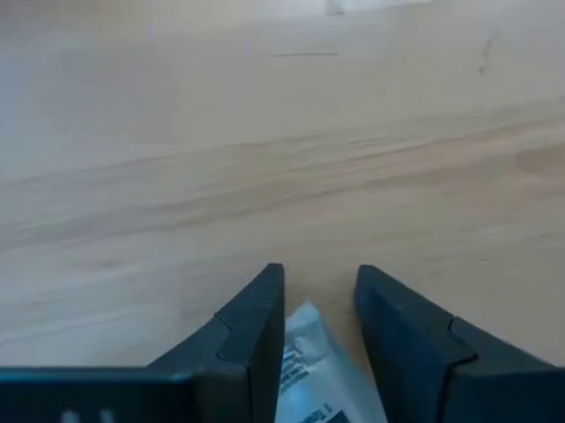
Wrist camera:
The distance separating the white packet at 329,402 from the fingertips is 31 millimeters.
